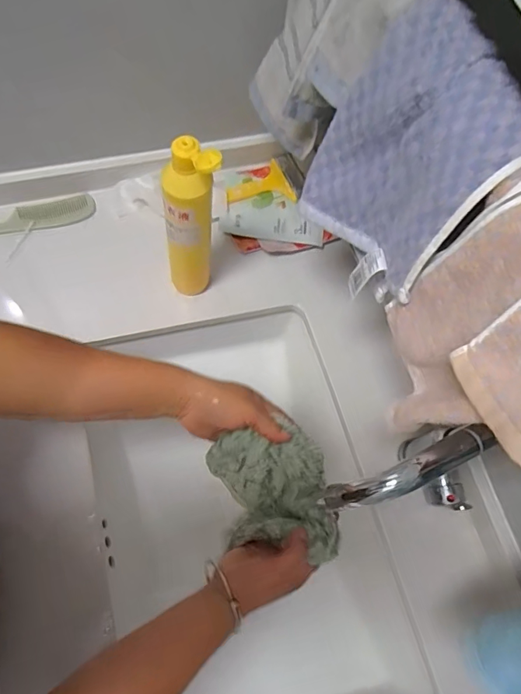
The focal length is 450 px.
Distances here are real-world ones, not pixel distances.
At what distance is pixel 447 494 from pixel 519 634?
203 millimetres

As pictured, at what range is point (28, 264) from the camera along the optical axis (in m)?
0.66

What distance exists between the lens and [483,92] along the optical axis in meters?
0.34

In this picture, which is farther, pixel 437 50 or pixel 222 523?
pixel 222 523

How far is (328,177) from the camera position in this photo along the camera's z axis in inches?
18.34

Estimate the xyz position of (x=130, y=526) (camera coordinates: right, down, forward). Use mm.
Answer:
(-189, 260, 605)

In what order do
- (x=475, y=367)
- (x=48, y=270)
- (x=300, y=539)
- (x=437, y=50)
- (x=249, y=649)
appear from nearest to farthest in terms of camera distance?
(x=475, y=367)
(x=437, y=50)
(x=300, y=539)
(x=249, y=649)
(x=48, y=270)

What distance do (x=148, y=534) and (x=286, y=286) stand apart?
408 millimetres

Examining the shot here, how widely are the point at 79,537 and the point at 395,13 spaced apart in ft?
2.03

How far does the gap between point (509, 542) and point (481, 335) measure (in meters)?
0.32

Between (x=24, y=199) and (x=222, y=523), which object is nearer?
(x=222, y=523)

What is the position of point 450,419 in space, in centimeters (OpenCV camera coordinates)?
(13.5, 5.4, 33.5)

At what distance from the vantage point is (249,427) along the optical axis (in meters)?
0.44

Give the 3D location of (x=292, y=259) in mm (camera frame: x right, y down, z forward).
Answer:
(43, -126, 692)

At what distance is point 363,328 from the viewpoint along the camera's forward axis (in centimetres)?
67.1

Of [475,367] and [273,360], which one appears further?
[273,360]

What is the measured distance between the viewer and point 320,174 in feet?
1.55

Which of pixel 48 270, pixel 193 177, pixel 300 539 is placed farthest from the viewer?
pixel 48 270

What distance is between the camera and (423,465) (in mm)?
339

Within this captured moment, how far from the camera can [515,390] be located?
0.972 feet

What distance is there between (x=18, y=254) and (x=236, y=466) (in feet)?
1.54

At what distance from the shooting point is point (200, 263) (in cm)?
58.5

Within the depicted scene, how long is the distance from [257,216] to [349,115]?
303mm
